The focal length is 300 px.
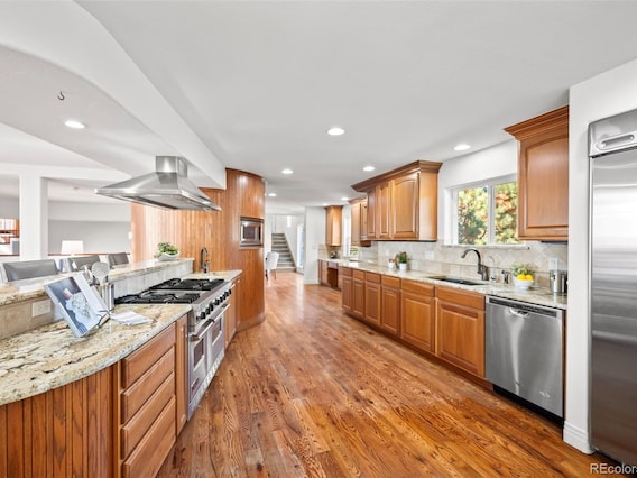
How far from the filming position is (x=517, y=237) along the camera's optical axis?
264 cm

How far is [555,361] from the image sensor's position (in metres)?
2.17

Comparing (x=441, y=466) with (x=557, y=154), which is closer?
(x=441, y=466)

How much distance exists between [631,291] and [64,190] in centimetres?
783

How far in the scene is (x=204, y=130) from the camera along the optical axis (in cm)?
273

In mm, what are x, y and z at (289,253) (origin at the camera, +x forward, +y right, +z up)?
(12770, -1290, -604)

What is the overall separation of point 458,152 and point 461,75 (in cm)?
175

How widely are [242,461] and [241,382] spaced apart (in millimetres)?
995

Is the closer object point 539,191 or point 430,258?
point 539,191

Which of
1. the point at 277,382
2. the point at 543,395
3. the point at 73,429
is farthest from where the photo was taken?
the point at 277,382

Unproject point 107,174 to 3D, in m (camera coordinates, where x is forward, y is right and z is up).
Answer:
(4.40, -3.28, 1.00)

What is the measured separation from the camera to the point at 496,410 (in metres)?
2.39

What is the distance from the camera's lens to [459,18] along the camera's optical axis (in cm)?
140

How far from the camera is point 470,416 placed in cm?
228

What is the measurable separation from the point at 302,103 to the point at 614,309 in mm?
2351

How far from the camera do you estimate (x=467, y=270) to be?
3666mm

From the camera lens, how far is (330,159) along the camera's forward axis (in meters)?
3.89

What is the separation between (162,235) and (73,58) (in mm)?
3067

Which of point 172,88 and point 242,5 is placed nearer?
point 242,5

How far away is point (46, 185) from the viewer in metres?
4.27

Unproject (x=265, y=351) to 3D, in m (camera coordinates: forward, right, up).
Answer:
(3.45, -0.64, -1.33)

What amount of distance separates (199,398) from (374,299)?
2.70 meters

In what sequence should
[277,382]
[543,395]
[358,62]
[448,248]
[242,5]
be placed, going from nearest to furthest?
[242,5] < [358,62] < [543,395] < [277,382] < [448,248]
